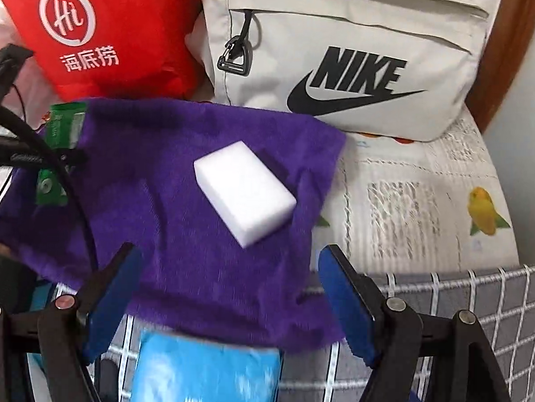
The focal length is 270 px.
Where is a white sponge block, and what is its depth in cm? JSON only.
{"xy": [245, 191], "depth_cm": 21.1}
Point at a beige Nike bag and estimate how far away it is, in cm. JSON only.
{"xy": [349, 41], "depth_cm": 20.8}
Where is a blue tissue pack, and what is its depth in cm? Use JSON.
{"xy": [202, 392], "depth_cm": 12.0}
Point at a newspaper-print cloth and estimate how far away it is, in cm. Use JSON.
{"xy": [411, 201], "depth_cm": 23.0}
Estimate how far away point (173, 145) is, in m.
0.295
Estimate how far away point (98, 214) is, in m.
0.258
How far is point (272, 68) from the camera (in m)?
0.241
